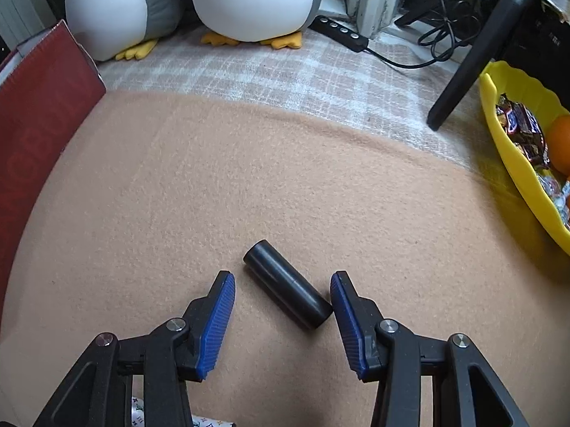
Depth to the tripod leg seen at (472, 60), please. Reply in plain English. From where the picture was taken, the tripod leg seen at (472, 60) is about 0.119 m away.
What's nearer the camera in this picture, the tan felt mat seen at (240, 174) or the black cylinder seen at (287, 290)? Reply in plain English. Between the tan felt mat seen at (240, 174) and the black cylinder seen at (287, 290), the one closer to the camera is the black cylinder.
